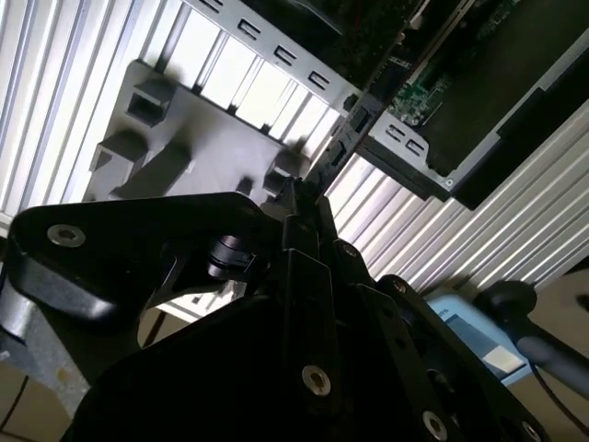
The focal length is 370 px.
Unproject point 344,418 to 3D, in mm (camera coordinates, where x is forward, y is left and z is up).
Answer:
(63, -9, -34)

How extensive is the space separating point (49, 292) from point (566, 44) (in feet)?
0.86

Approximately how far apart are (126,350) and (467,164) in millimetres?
216

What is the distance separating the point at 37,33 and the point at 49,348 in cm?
39.6

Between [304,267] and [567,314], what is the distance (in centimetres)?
193.8

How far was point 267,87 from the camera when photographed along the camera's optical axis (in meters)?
0.36

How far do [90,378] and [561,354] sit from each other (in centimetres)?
50.5

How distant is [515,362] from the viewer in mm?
497

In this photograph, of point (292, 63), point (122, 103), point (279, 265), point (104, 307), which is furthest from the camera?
point (122, 103)

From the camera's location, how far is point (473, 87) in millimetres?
290

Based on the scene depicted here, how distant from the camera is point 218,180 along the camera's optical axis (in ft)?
1.33

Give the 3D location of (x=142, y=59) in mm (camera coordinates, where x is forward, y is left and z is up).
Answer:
(351, 147, 156)

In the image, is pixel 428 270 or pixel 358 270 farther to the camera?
pixel 428 270

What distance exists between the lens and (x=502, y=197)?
41.2 centimetres

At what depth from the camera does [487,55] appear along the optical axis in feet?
1.00

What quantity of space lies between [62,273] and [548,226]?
502mm

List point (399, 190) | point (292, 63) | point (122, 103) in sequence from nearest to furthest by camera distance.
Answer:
point (292, 63), point (122, 103), point (399, 190)

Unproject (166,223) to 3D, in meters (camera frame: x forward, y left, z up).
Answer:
(0.089, 0.031, -0.001)

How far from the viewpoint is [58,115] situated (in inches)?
14.95

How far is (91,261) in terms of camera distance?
0.07 metres

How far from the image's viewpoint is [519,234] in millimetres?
435

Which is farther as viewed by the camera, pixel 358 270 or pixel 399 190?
pixel 399 190
